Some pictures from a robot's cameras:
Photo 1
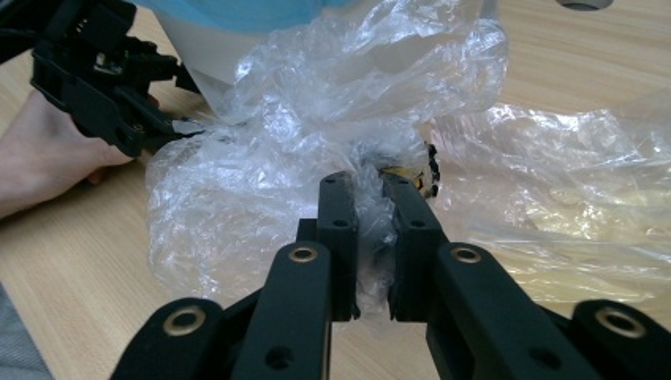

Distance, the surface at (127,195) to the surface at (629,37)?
The distance separating the surface at (127,195) and the surface at (629,37) is roughly 43.9 cm.
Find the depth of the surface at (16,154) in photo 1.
Looking through the camera, the surface at (16,154) in photo 1 is about 24.4 cm away.
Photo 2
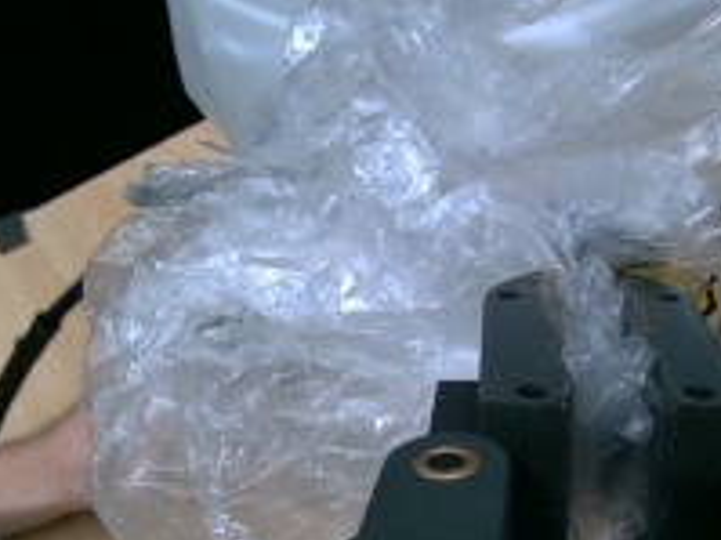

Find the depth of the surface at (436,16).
The estimated depth of the surface at (436,16) from the camera is 18.2 cm.
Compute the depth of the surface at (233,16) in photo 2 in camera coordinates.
From the lens, the surface at (233,16) in photo 2 is about 21.3 cm away.
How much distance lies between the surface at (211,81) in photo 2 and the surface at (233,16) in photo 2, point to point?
The segment joining the surface at (211,81) in photo 2 and the surface at (233,16) in photo 2 has a length of 2.3 cm.
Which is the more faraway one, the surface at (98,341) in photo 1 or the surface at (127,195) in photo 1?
Between the surface at (127,195) in photo 1 and the surface at (98,341) in photo 1, the one that lies farther from the camera is the surface at (127,195) in photo 1.
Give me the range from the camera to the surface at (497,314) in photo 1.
Looking through the camera, the surface at (497,314) in photo 1 is about 5.6 cm away.
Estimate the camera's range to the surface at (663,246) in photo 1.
Judging by eye, the surface at (663,246) in photo 1 is 18.7 cm from the camera.
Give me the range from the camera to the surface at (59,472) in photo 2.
The range from the camera to the surface at (59,472) in photo 2 is 40.6 cm.
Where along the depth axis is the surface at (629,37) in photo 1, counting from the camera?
The surface at (629,37) in photo 1 lies at roughly 29.5 cm from the camera.
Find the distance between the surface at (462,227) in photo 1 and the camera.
The distance between the lens and the surface at (462,227) in photo 1 is 20.2 cm.
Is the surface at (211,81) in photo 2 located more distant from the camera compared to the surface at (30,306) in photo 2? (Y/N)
N
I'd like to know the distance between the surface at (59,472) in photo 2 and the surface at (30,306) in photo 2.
As the crow flies, the surface at (59,472) in photo 2 to the surface at (30,306) in photo 2 is 19.6 cm.
